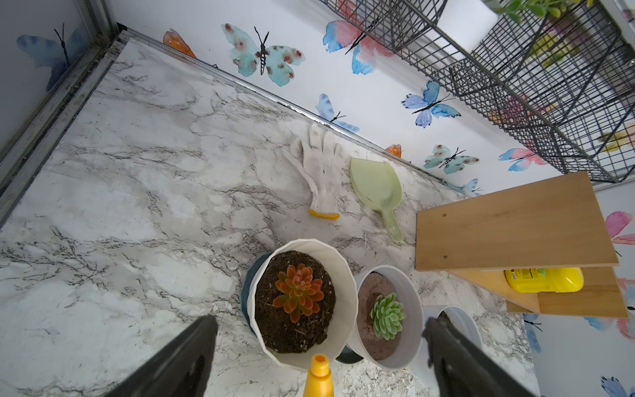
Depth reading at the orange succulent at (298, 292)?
0.276 meters
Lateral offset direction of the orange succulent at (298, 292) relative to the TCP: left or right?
left
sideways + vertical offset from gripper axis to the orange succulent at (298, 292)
0.027 meters to the left, 0.130 meters down
